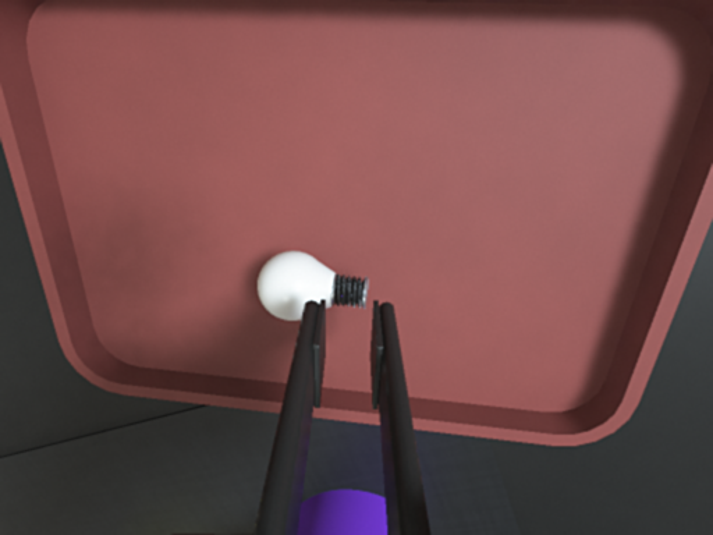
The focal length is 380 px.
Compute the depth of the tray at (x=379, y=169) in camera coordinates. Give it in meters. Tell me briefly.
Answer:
The depth is 0.152 m.
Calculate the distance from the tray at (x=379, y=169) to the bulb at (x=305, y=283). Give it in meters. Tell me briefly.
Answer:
I'd say 0.055 m.
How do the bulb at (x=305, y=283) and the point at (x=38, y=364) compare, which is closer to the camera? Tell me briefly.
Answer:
The bulb at (x=305, y=283) is closer to the camera.
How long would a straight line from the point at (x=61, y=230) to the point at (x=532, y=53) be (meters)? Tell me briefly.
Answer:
Estimated: 0.210 m.
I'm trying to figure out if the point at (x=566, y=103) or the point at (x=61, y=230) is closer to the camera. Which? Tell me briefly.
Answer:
That would be the point at (x=566, y=103).
